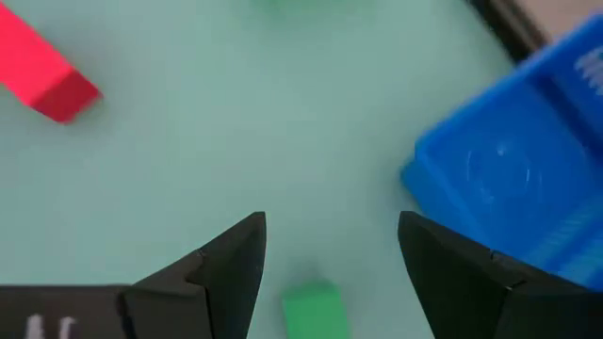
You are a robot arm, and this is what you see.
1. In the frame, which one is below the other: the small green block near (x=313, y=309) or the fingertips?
The small green block near (x=313, y=309)
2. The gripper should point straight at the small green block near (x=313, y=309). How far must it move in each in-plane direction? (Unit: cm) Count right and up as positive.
-0.6, -5.2
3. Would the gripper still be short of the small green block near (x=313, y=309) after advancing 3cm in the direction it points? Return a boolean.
False
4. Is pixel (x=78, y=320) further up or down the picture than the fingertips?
Down
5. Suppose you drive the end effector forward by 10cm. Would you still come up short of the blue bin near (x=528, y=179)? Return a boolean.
False
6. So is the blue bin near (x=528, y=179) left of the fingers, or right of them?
right
